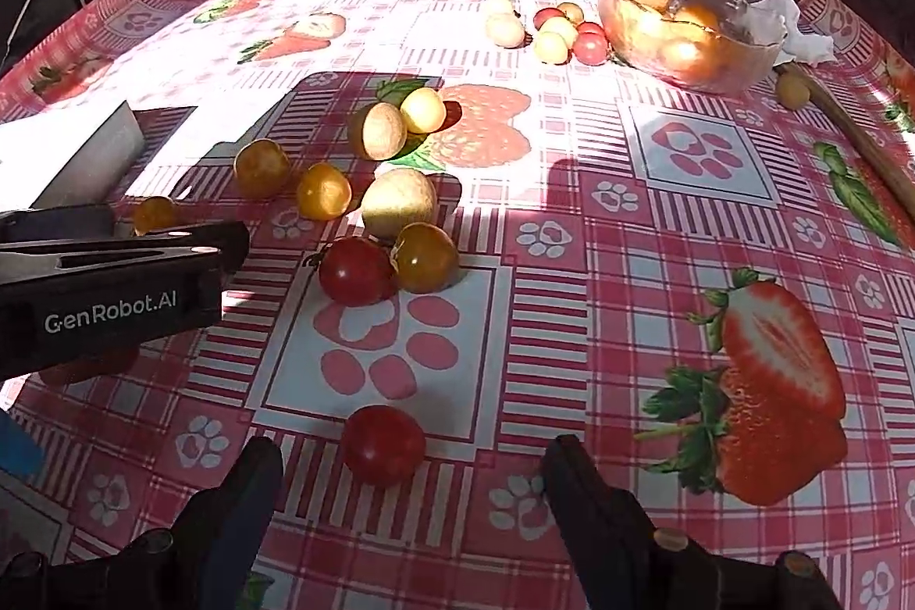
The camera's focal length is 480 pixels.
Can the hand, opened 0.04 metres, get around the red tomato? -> Yes.
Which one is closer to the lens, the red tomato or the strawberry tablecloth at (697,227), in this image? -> The red tomato.
